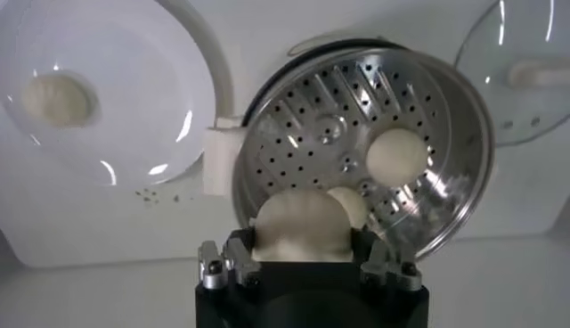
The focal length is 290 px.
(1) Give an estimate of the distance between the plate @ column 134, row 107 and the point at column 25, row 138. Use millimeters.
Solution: 196 millimeters.
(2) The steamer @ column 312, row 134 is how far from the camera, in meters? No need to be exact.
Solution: 0.37 meters.
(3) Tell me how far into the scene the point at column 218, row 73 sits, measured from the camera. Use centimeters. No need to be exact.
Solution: 47 centimeters.
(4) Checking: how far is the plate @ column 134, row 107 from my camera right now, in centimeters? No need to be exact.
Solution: 47 centimeters.
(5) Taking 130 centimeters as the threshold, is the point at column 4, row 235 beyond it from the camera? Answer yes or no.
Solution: No.
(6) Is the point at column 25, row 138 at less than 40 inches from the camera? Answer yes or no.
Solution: Yes.
